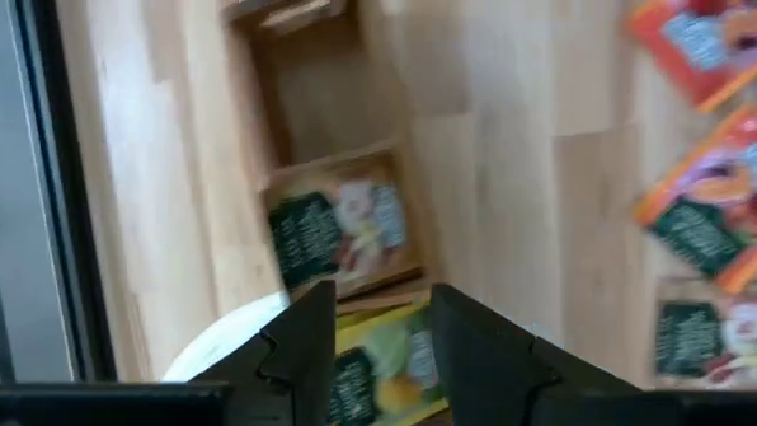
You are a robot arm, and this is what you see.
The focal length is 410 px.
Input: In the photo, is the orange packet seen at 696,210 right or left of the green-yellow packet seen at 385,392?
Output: right
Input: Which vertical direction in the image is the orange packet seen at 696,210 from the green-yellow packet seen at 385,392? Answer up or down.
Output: up
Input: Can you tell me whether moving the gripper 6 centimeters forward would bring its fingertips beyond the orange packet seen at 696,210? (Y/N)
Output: N
